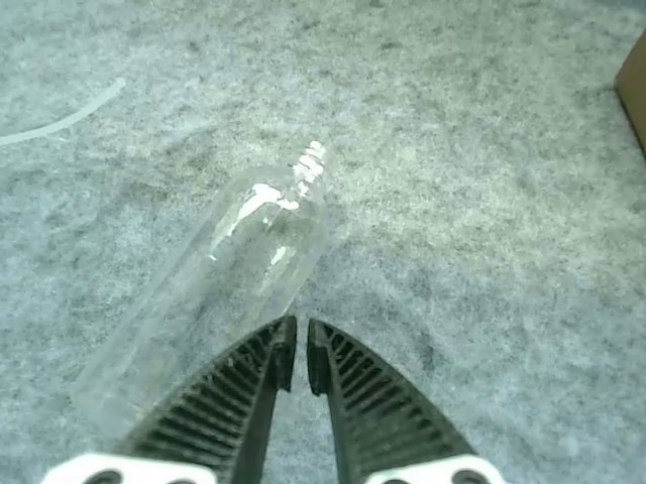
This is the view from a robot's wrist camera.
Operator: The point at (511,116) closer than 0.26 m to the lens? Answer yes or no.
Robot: yes
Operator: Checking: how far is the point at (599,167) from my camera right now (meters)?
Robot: 0.183 m
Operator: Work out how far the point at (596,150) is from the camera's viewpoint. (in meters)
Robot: 0.186 m
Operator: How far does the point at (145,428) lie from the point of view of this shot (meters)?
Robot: 0.084 m
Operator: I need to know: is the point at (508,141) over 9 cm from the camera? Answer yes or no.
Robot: yes
